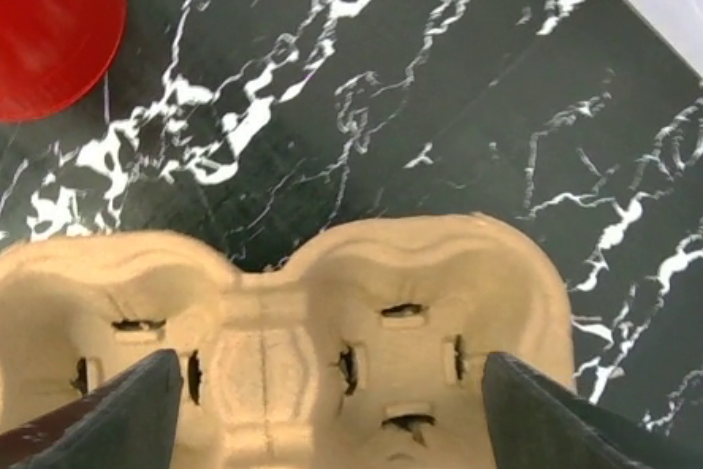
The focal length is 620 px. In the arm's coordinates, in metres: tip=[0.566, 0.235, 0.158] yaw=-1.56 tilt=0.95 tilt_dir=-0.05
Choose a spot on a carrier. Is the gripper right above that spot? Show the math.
Carrier: pixel (269, 357)
Going straight down, the gripper lands at: (315, 355)
Error right in the image: about -0.016 m
Error up in the image: about -0.001 m
Image right, in the arm's axes = (cos(yaw), sin(yaw)) = (cos(-1.56), sin(-1.56)) = (0.011, -1.000)
Image up, in the arm's axes = (-sin(yaw), cos(yaw)) = (1.000, 0.011)
Move = error right * image right + error up * image up = -0.016 * (0.011, -1.000) + (-0.001) * (1.000, 0.011) = (-0.001, 0.016) m
Goal = tip + move = (0.566, 0.235) + (-0.001, 0.016) = (0.565, 0.251) m
Length of the move = sqrt((-0.001)^2 + 0.016^2) = 0.016 m
Lined up (within 0.02 m)? 0.016 < 0.02, so yes
